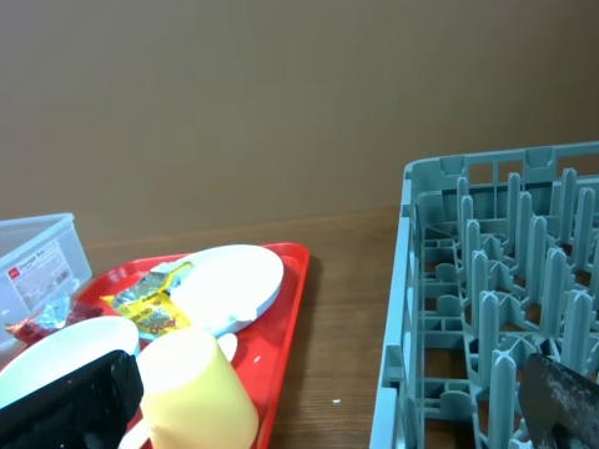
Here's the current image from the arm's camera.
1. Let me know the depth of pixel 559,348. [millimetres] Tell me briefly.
The depth at pixel 559,348 is 295 millimetres.
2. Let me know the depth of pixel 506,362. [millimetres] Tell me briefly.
The depth at pixel 506,362 is 199 millimetres.
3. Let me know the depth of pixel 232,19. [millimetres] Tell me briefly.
The depth at pixel 232,19 is 538 millimetres.
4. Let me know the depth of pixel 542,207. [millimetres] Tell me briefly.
The depth at pixel 542,207 is 450 millimetres.
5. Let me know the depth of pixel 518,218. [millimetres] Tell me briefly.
The depth at pixel 518,218 is 396 millimetres.
